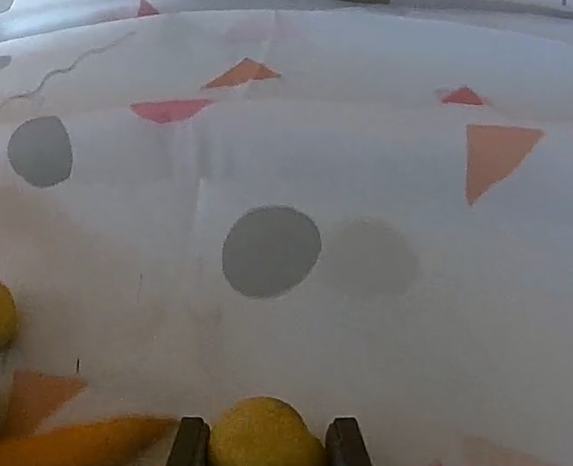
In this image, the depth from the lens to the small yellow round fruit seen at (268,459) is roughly 0.103 m.
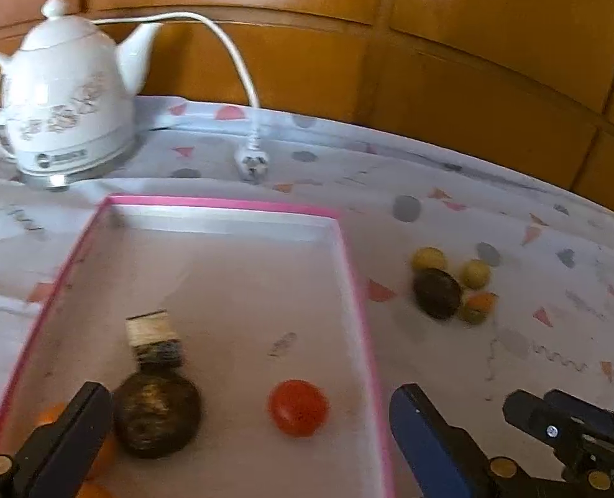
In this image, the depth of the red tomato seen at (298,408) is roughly 0.176 m.
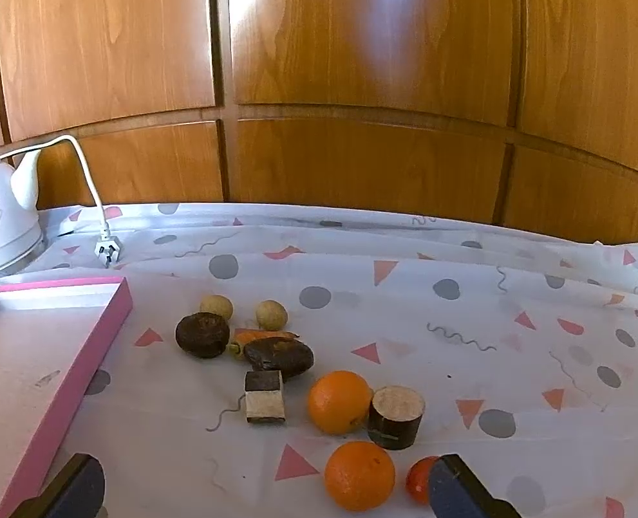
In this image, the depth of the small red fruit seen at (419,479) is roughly 0.189 m.
